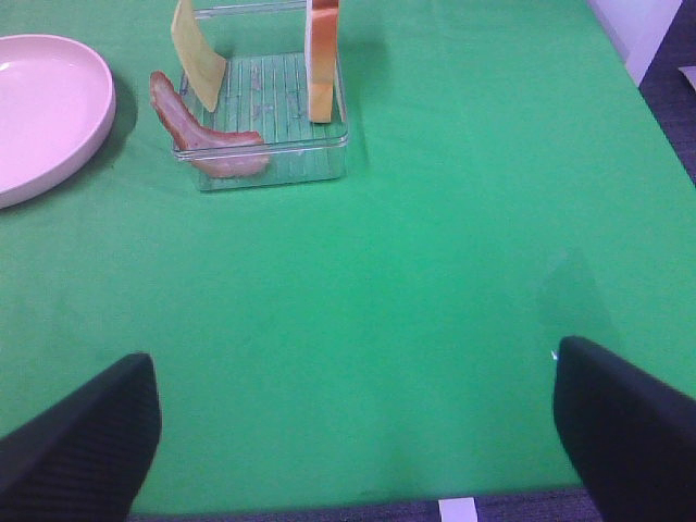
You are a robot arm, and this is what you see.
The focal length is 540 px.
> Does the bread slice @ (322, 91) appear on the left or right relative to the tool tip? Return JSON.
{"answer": "left"}
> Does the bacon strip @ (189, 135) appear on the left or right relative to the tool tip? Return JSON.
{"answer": "left"}
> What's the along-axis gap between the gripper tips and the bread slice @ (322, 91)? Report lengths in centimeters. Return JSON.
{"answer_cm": 36.6}
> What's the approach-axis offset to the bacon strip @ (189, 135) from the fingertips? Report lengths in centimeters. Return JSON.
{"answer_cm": 32.0}
